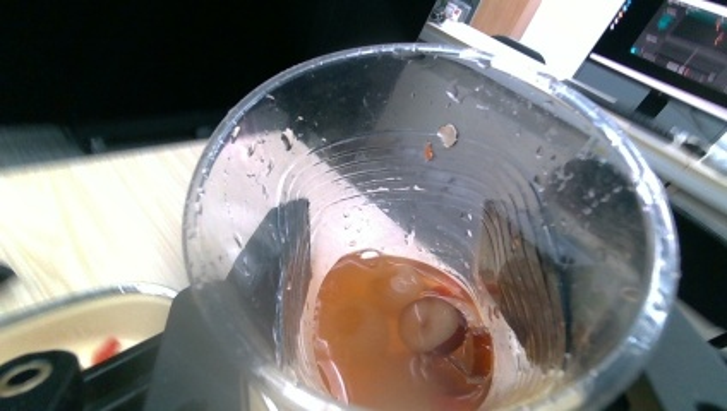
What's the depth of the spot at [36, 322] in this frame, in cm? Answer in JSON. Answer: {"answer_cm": 17}
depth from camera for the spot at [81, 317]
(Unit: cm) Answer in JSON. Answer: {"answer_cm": 18}
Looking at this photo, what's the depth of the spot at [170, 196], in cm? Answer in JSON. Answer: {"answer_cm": 43}
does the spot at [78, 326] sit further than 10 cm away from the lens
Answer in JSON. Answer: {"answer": true}
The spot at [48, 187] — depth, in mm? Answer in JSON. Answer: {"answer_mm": 383}
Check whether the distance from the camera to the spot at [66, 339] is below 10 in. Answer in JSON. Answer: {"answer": true}
